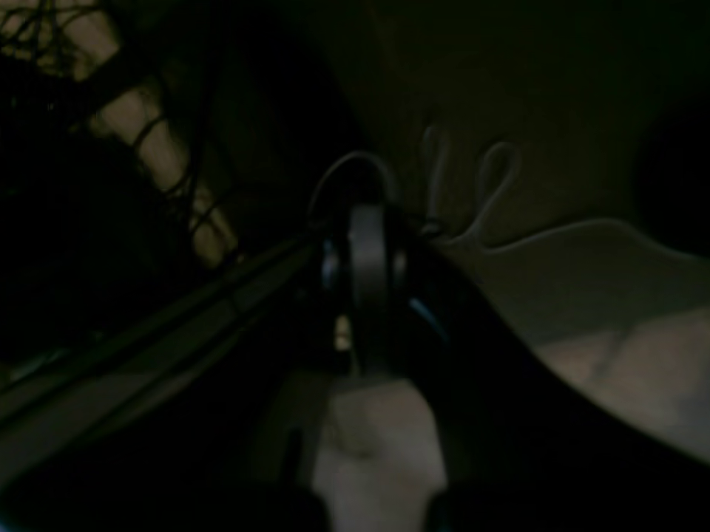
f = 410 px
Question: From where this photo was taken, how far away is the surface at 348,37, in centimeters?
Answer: 44.0

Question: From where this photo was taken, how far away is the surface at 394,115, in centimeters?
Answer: 44.9

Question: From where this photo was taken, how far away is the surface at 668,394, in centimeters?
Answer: 44.4

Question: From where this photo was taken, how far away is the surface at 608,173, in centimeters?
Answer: 39.9

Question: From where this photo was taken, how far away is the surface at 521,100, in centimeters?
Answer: 40.4

